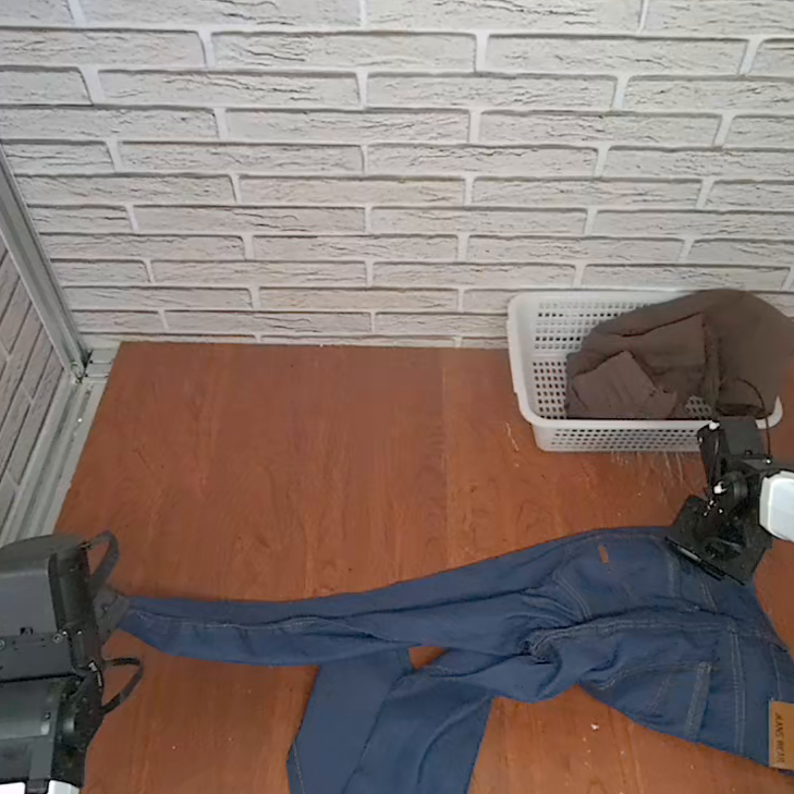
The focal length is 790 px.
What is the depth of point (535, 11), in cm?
88.4
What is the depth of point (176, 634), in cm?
77.9
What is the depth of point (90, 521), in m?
1.055
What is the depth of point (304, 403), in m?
1.203
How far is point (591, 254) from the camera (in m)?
1.150
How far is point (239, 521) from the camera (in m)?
1.060
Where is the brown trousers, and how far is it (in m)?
(700, 353), 1.132 m
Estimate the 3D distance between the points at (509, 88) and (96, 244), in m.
0.608
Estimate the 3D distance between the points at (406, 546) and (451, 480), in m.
0.123
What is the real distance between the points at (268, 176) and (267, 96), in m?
0.117
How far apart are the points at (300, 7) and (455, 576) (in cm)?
68.8
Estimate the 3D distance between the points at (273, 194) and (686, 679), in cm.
79.2
